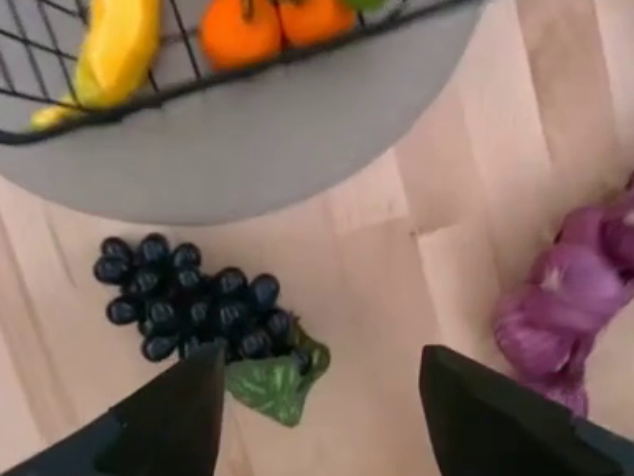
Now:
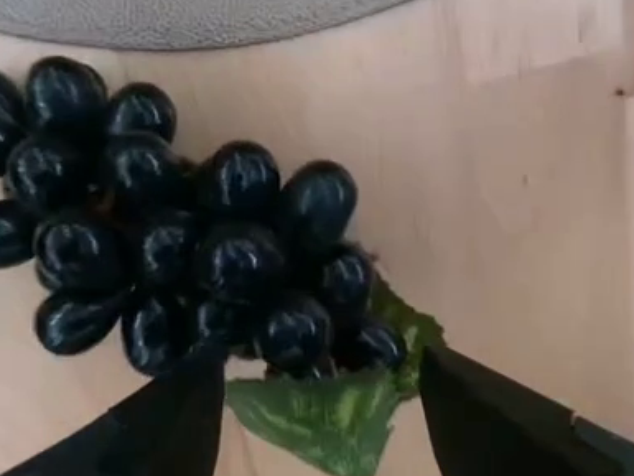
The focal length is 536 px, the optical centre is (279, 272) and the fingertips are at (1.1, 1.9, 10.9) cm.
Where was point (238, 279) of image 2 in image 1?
[230, 322]
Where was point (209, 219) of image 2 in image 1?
[218, 298]
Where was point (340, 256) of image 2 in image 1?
[275, 313]
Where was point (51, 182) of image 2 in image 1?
[152, 286]
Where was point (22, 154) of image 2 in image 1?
[139, 275]
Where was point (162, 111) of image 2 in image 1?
[195, 253]
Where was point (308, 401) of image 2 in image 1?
[261, 371]
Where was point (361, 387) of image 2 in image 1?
[284, 365]
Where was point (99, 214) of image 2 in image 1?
[170, 298]
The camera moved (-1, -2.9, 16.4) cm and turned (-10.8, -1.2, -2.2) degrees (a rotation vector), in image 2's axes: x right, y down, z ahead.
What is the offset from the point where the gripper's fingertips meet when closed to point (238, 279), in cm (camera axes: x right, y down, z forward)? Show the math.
Match in image 1: (230, 322)
Lens distortion: small
Without the rotation = (230, 322) rotated by (10.8, 1.2, 2.2) degrees = (241, 219)
Parallax in y = 219 - 279 = -60 px
Pixels from centre = 219 - 272 = -53 px
Depth = (focal length * move down - pixels from centre * move ahead) / parallax = (536 * (-2.9) - (-53) * 16.4) / (-60) = (-1554.4 - (-869.2)) / (-60) = -685.2 / (-60) = 11.4 cm
Right of the camera = (x - centre x) * depth / focal length = (238 - 279) * 11.4 / 536 = -0.9 cm
Down from the camera = (y - centre y) * depth / focal length = (279 - 272) * 11.4 / 536 = 0.1 cm
From the fingertips = (right, down, depth) - fingertips = (-0.9, 0.1, 11.4) - (1.1, 1.9, 10.9) = (-2.0, -1.8, 0.5) cm
Is that point where the fingertips would close? maybe
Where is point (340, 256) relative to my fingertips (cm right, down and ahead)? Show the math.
Match in image 1: (275, 313)
Lens distortion: small
Without the rotation = (275, 313) rotated by (10.8, 1.2, 2.2) degrees = (287, 212)
Parallax in x = 287 - 340 = -53 px
Pixels from centre = 287 - 279 = 8 px
Depth = (focal length * move right - pixels from centre * move ahead) / parallax = (536 * (-1) - 8 * 16.4) / (-53) = (-536 - 131.2) / (-53) = -667.2 / (-53) = 12.6 cm
Right of the camera = (x - centre x) * depth / focal length = (340 - 279) * 12.6 / 536 = 1.4 cm
Down from the camera = (y - centre y) * depth / focal length = (256 - 272) * 12.6 / 536 = -0.4 cm
From the fingertips = (right, down, depth) - fingertips = (1.4, -0.4, 12.6) - (1.1, 1.9, 10.9) = (0.3, -2.3, 1.7) cm
Is that point where the fingertips would close? no
